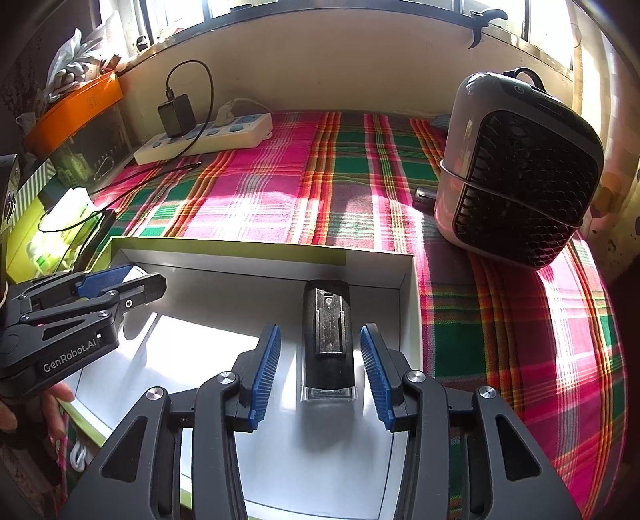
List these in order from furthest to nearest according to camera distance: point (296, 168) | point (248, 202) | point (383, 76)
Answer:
1. point (383, 76)
2. point (296, 168)
3. point (248, 202)

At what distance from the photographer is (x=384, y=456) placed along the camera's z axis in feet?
0.314

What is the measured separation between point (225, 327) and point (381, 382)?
10.6 cm

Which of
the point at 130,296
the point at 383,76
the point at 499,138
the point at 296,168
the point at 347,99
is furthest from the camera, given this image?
the point at 347,99

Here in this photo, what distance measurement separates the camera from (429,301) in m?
0.149

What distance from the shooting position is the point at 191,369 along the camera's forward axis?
0.426 ft

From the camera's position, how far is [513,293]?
14.4cm

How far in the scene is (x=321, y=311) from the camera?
126 mm

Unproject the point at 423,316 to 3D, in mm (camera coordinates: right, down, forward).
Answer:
(66, 30, 144)

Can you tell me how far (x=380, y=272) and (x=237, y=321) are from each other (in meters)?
0.093

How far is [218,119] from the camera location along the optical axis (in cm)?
29.7

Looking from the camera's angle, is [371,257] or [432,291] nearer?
[371,257]

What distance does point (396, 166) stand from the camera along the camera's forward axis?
246 mm

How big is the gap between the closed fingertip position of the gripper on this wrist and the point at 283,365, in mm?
28

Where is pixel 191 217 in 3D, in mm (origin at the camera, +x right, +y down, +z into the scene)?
(-124, -50, 216)

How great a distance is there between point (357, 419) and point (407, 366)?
0.167ft

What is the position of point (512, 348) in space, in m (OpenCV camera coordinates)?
(0.131, 0.054, 0.121)

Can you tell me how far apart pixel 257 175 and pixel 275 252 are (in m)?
0.142

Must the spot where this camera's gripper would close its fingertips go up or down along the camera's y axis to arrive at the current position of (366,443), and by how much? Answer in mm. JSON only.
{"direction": "down", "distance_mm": 54}

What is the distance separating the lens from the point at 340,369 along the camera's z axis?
108 millimetres

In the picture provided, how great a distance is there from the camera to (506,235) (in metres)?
0.132

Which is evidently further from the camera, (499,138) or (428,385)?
(499,138)

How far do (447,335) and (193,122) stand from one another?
1.464 ft

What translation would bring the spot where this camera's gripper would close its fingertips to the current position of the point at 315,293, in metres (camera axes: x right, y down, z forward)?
(-0.002, -0.023, 0.003)

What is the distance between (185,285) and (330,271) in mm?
110

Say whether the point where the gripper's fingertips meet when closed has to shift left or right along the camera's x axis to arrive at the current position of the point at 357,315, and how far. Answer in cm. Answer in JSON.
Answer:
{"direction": "right", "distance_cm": 2.2}

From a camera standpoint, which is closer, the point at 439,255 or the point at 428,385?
the point at 428,385
